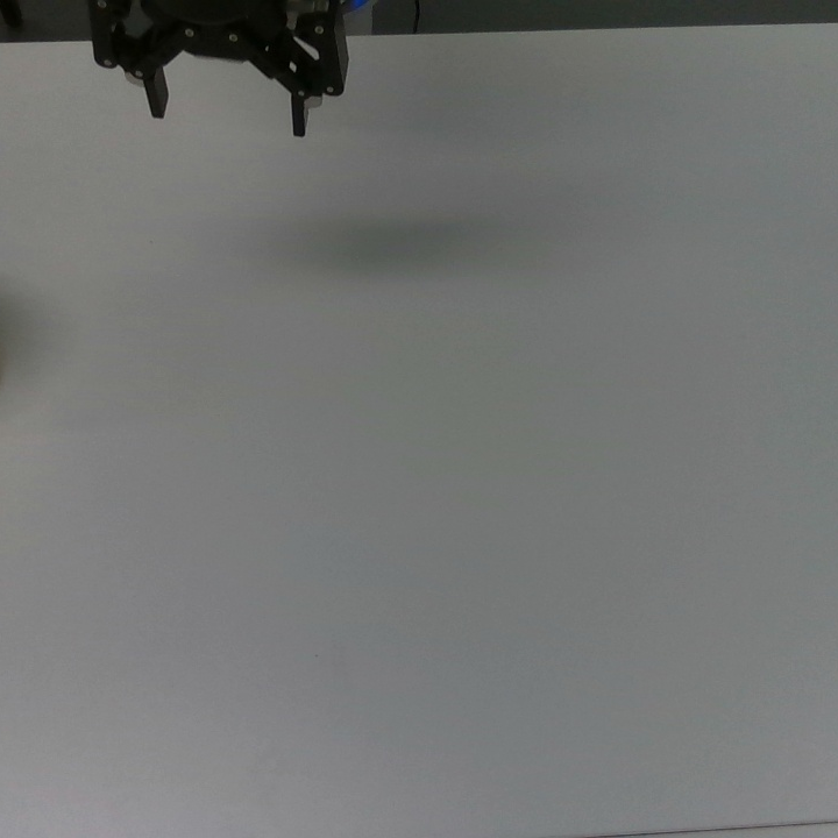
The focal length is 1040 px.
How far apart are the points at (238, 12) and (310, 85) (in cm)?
8.5
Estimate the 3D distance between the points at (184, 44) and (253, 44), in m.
0.040
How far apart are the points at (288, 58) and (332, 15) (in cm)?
4.2
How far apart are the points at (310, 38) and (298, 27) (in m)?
0.010
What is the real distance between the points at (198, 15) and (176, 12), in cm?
1.3
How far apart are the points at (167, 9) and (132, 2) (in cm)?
5.0
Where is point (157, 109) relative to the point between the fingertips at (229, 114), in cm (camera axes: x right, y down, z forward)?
-4.5, 0.0, -1.1
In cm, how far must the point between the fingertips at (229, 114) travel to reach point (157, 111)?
4.6
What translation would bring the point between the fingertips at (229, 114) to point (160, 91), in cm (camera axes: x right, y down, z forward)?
-4.3, -1.0, -1.5
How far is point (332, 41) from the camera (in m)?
0.600
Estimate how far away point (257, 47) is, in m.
0.602
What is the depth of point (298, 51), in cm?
63.3
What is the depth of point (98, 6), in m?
0.592
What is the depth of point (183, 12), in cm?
55.6
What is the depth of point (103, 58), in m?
0.631
